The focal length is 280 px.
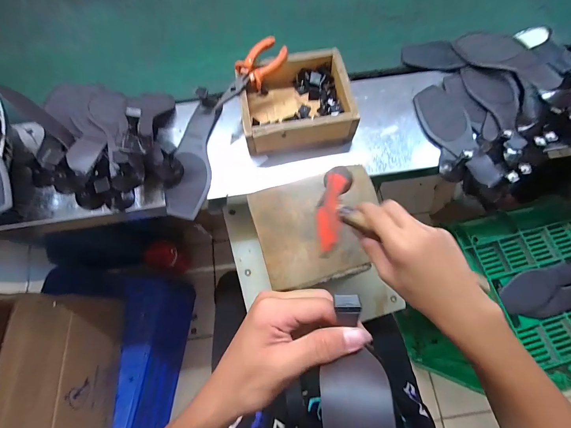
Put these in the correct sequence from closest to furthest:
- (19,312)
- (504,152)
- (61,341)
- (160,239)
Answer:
(504,152) < (19,312) < (61,341) < (160,239)

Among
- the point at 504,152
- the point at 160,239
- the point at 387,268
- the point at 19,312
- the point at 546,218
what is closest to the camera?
the point at 387,268

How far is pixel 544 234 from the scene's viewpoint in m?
0.65

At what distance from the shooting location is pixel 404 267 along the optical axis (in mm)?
270

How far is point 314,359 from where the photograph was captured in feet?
0.64

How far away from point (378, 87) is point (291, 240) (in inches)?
13.43

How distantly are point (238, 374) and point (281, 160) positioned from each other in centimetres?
34.5

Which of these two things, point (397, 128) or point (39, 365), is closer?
point (397, 128)

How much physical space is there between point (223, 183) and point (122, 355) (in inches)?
26.70

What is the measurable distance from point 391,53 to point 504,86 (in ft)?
1.04

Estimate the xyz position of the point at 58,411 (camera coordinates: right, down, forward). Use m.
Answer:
(-0.483, 0.421, 0.602)

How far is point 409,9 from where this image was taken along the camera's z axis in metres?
0.68

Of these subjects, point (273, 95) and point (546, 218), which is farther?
point (546, 218)

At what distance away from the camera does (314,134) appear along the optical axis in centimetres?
44.6

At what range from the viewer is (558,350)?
567mm

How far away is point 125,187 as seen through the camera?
434 mm

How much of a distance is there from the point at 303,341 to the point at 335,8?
0.84 meters

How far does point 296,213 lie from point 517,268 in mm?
578

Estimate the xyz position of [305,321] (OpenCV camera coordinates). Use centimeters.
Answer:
(1.5, 8.1, 21.4)

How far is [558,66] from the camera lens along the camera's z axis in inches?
18.80

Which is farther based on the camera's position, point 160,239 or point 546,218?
point 160,239

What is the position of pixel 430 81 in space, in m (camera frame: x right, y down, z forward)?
(0.269, -0.245, 0.522)

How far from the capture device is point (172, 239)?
1.04 meters
